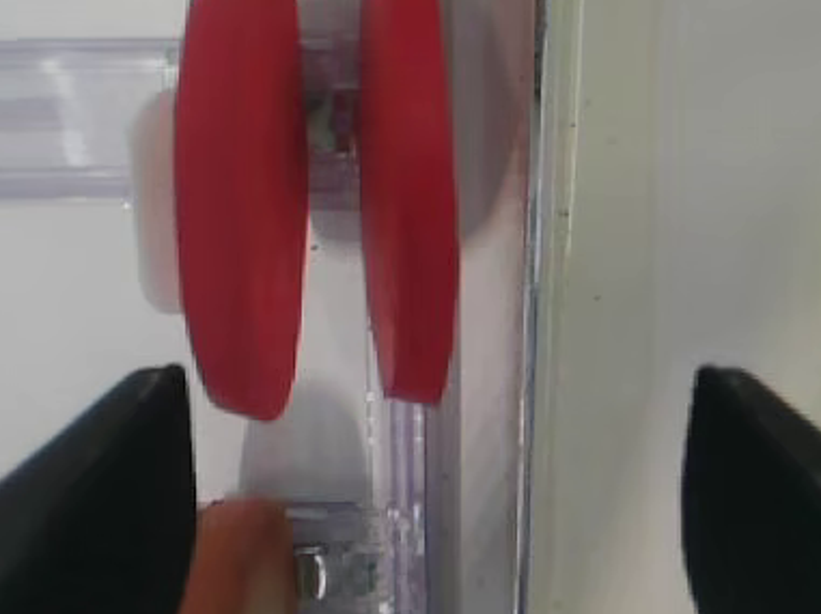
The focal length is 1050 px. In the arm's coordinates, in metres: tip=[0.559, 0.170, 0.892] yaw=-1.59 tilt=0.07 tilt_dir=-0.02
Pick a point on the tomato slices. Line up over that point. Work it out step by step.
Tomato slices: pixel (240, 201)
Where the gripper would land: (438, 302)
Offset right in the picture ≈ -0.027 m
Offset up in the picture ≈ 0.015 m
Picture right, in the arm's axes = (cos(yaw), sin(yaw)) = (cos(-1.59), sin(-1.59)) = (-0.019, -1.000)
Picture up, in the arm's axes = (-sin(yaw), cos(yaw)) = (1.000, -0.019)
Move = offset right · picture right + offset up · picture up = -0.027 · (-0.019, -1.000) + 0.015 · (1.000, -0.019) = (0.016, 0.027) m
Target = tip + move = (0.559, 0.170) + (0.016, 0.027) = (0.575, 0.197) m
Distance to move = √(0.016² + 0.027²) = 0.031 m
Lined up to begin with (within 0.02 m)? 0.031 ≥ 0.02, so no
